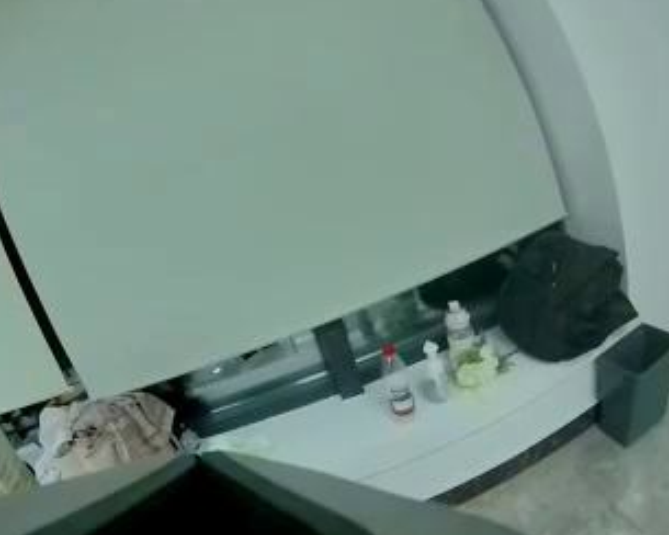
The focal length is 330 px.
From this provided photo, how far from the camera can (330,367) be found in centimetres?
105.1

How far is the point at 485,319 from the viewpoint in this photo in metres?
1.210

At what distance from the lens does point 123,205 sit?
78.2 centimetres

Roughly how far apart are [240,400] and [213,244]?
0.616 m

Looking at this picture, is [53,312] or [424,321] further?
[424,321]

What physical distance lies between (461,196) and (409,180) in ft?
0.561

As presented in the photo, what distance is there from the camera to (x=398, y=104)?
0.936 meters

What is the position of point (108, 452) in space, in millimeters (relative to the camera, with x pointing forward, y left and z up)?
(663, 571, -513)

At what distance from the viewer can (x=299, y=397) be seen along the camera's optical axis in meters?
1.089

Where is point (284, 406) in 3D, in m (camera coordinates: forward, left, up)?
(1.075, 0.150, -0.473)

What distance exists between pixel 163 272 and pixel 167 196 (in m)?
0.218

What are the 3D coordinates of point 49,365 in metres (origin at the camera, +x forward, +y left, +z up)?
(0.752, 0.880, -0.314)

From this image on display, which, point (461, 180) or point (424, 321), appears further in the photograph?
point (424, 321)

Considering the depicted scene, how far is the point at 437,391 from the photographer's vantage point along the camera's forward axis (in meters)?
0.907

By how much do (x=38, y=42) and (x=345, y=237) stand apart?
112.4 centimetres

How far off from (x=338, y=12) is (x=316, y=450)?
122.6 cm

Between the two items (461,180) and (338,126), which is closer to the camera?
(338,126)

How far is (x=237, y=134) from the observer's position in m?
0.839

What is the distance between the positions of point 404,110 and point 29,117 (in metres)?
1.108

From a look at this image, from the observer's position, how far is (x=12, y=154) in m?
0.663

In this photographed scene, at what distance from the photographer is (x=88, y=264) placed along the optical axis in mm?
772
